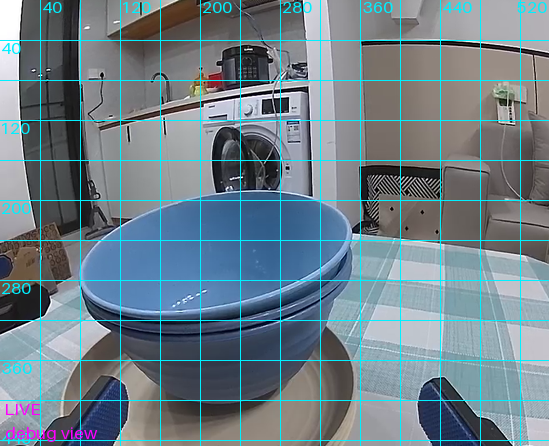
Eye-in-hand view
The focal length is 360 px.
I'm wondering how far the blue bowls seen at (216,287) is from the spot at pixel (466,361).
Approximately 22.4cm.
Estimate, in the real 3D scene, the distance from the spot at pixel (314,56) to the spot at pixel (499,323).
Approximately 157.9cm.
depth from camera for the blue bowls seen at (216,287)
Approximately 27.5cm.
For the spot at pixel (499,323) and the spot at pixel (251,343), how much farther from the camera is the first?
Approximately 16.1cm.
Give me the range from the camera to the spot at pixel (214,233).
Approximately 28.5cm.
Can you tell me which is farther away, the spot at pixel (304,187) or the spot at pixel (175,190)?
The spot at pixel (175,190).
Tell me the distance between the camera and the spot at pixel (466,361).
Approximately 25.8cm.
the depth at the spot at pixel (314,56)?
Approximately 159.3cm.
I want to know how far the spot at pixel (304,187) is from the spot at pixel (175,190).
Approximately 98.7cm.
